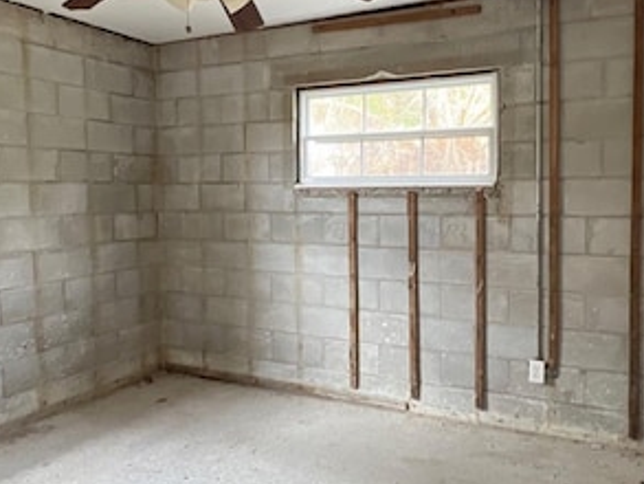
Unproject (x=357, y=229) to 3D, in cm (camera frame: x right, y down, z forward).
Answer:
(22, -8, 379)

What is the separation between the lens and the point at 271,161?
4.06 m

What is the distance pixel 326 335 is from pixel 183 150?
5.31 ft

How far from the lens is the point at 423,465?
9.96ft

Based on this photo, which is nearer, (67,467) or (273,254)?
(67,467)

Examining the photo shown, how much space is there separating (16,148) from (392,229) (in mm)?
2166

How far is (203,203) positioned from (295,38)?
1.28m

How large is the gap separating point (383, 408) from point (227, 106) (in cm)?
216

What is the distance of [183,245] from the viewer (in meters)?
4.50

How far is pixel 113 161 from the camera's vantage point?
4.22 meters

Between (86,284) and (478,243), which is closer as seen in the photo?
(478,243)

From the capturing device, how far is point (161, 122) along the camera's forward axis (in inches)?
176

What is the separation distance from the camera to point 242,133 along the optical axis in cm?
415

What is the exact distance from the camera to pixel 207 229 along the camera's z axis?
14.4 feet

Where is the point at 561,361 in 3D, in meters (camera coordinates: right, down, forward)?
(1.26, 0.62, 3.24)

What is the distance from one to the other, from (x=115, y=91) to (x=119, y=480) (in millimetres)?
2432

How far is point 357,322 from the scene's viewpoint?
386 cm

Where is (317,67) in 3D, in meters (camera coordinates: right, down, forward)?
(-0.02, -1.07, 3.83)

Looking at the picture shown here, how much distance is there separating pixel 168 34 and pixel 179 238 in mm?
1380

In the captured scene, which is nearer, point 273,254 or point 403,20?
point 403,20

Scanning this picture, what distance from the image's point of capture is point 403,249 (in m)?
3.66
